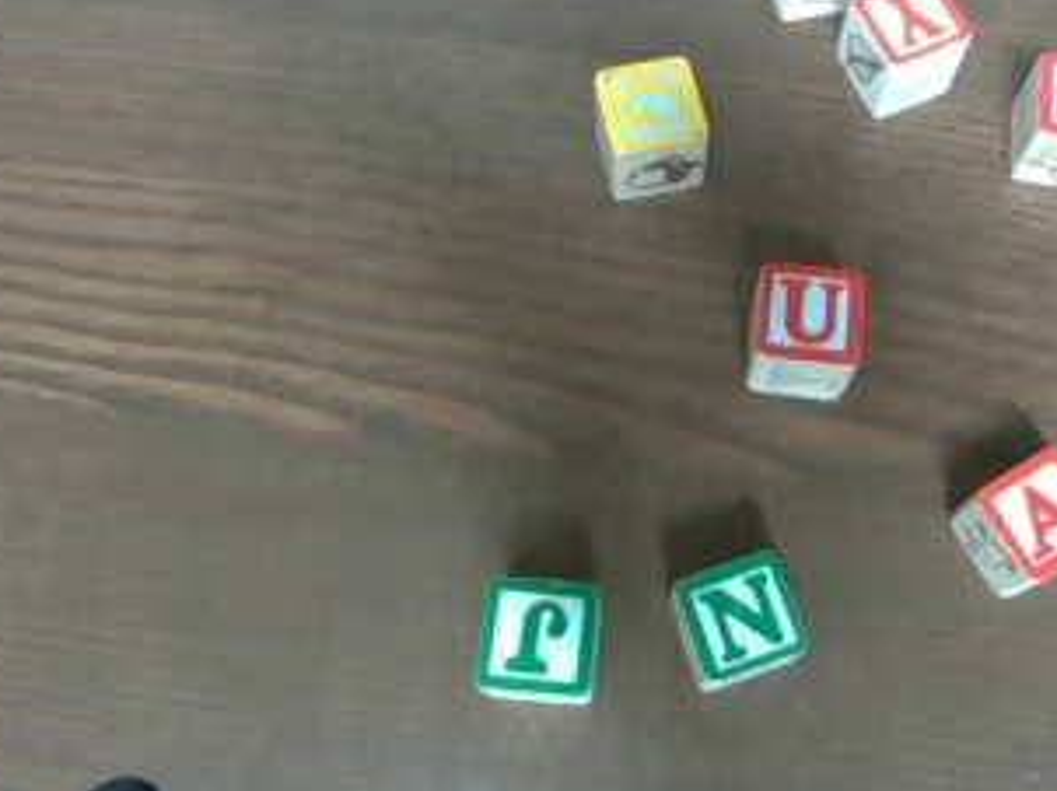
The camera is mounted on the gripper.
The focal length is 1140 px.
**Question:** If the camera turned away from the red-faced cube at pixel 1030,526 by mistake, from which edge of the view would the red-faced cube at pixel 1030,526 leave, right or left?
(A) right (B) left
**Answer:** (A) right

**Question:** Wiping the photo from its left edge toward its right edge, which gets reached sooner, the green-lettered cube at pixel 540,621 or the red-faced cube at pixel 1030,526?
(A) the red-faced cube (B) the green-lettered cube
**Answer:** (B) the green-lettered cube

